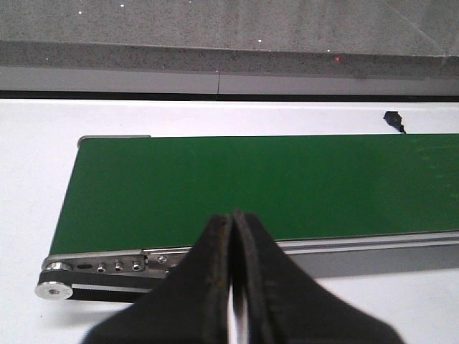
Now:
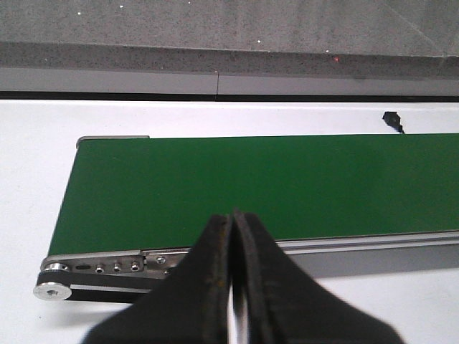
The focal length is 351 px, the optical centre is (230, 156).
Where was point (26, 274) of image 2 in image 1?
[28, 274]
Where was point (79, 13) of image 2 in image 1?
[80, 12]
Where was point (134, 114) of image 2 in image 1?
[135, 113]
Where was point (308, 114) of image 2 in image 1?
[308, 113]
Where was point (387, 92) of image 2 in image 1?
[388, 92]
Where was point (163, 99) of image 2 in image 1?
[164, 99]
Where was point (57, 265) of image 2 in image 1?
[59, 264]
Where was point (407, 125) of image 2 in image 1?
[408, 124]
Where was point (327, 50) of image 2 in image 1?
[328, 50]
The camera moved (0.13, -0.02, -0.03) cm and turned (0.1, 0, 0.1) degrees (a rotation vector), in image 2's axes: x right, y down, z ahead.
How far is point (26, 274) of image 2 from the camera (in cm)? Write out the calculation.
In image 1: (28, 274)
Lens distortion: small
With the camera's turn undone = (28, 274) rotated by (-0.1, 0, -0.1) degrees = (28, 275)
Parallax in x = 28 − 26 = 2 px, too small to triangulate
Depth ≈ 34.9 cm
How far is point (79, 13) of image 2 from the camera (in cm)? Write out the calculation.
In image 1: (80, 12)
Lens distortion: small
With the camera's turn undone = (80, 12) rotated by (-0.1, 0, -0.1) degrees = (80, 13)
Parallax in x = 80 − 79 = 1 px, too small to triangulate
Depth ≈ 58.5 cm
